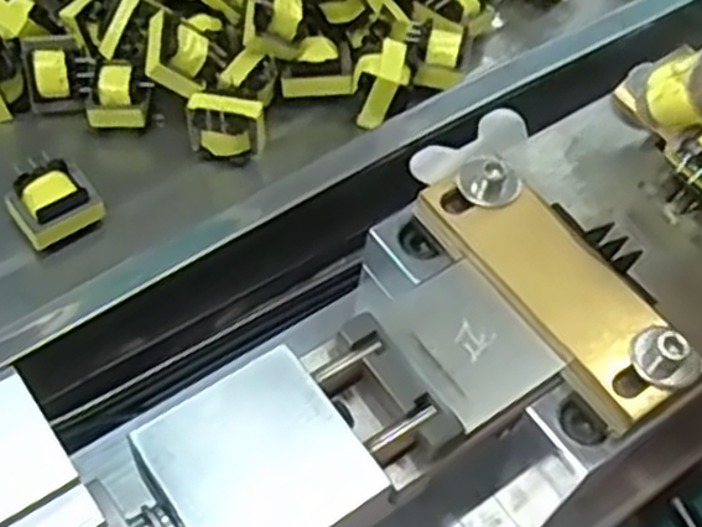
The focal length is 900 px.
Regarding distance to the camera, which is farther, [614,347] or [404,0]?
[404,0]

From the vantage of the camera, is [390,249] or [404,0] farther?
[404,0]

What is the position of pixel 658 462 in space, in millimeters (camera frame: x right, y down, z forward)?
(118, 77, 350)

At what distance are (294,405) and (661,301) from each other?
3.76 inches

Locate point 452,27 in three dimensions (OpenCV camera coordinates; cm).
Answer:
(3.6, -8.5, 33.2)

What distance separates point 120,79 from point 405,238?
130 millimetres

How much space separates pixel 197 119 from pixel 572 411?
15.9 centimetres

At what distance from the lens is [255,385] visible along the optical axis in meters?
0.19

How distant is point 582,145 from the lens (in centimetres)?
27.1

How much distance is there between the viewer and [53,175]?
0.28 metres

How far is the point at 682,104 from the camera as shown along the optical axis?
0.735ft

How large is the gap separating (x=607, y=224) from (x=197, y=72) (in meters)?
0.14

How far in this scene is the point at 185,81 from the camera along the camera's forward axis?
301 mm

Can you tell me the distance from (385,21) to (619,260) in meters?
0.14

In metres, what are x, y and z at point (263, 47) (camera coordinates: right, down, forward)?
(-0.030, -0.074, 0.312)

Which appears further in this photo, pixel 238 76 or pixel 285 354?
pixel 238 76

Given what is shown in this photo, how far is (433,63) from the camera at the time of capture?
322mm

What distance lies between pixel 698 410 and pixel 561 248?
162 millimetres

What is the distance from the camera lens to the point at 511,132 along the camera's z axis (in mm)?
286

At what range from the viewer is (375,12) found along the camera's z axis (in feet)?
1.04

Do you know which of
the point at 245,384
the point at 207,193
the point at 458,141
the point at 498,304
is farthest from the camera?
the point at 207,193

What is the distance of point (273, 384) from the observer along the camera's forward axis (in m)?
0.19

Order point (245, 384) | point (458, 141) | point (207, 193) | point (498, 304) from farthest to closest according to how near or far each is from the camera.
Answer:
point (207, 193) > point (458, 141) > point (498, 304) > point (245, 384)
